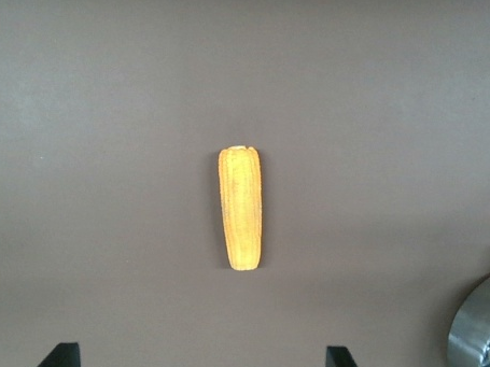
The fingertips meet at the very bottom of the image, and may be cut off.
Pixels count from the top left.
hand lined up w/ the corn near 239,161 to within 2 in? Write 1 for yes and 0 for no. 0
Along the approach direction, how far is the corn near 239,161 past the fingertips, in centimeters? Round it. 35 cm
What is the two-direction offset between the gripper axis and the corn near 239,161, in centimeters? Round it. right 2 cm, up 7 cm
